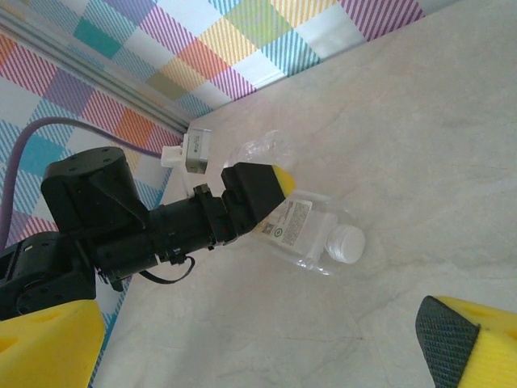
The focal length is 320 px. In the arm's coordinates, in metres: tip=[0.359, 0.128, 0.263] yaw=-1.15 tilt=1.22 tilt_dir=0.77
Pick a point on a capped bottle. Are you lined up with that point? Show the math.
Capped bottle: pixel (310, 231)
Where the gripper would land if lowered vertically: (487, 380)
Error right in the image ≈ -0.107 m
Error up in the image ≈ 0.151 m
Image right, in the arm's axes = (cos(yaw), sin(yaw)) = (cos(-1.15), sin(-1.15)) = (0.408, -0.913)
Image up, in the arm's axes = (-sin(yaw), cos(yaw)) = (0.913, 0.408)
Move = error right × image right + error up × image up = -0.107 × (0.408, -0.913) + 0.151 × (0.913, 0.408) = (0.094, 0.159) m
New position = tip + move = (0.359, 0.128) + (0.094, 0.159) = (0.453, 0.287) m
Length of the move = √(0.094² + 0.159²) = 0.185 m
Lined up (within 0.02 m)? 0.185 ≥ 0.02, so no
